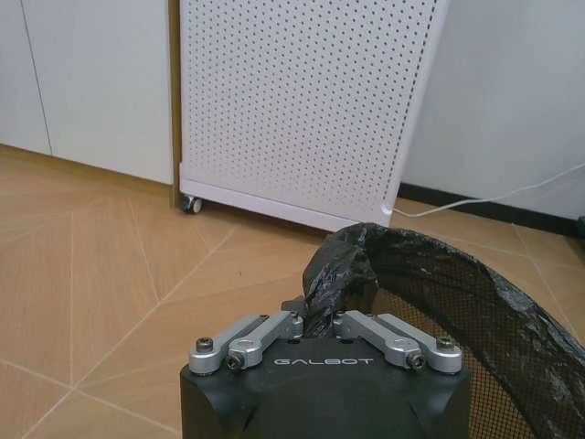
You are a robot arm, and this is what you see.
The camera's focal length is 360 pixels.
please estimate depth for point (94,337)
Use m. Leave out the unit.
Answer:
0.584
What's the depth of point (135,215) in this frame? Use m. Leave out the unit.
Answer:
0.954
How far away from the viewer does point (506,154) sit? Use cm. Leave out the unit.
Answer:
115.0
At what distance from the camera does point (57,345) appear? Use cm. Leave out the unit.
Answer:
56.0
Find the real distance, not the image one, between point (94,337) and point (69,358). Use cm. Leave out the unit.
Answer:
4.8
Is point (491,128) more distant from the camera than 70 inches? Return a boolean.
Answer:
false
